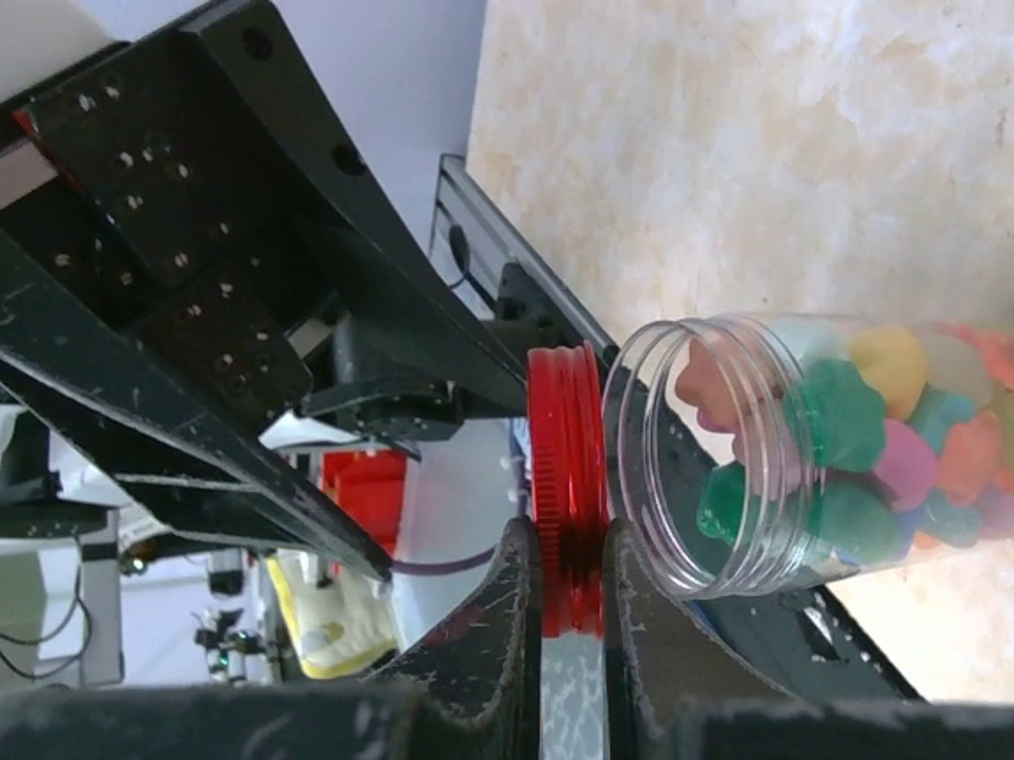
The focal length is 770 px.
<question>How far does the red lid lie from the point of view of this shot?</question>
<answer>~13.8 cm</answer>
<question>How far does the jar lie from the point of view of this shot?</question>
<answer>~15.9 cm</answer>
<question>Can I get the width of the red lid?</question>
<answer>~1.4 cm</answer>
